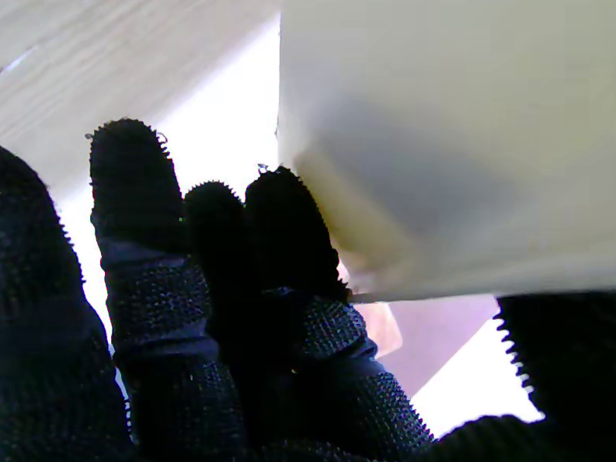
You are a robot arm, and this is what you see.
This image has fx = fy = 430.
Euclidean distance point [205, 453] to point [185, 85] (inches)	5.7
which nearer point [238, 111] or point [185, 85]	point [185, 85]
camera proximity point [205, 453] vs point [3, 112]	point [205, 453]
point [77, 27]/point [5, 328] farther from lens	point [77, 27]
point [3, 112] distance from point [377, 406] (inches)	5.2
